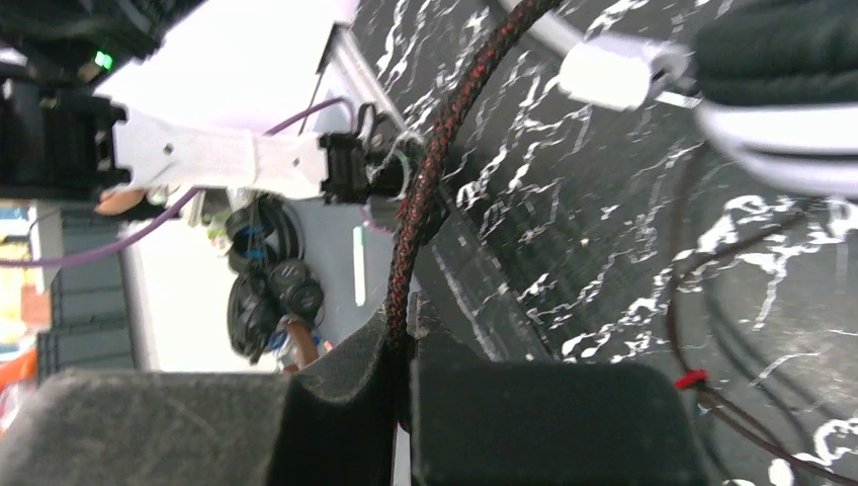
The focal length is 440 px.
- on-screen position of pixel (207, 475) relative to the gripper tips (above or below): below
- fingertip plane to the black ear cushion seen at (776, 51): 2.5 cm
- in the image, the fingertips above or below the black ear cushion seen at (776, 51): below
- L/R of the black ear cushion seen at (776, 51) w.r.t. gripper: right
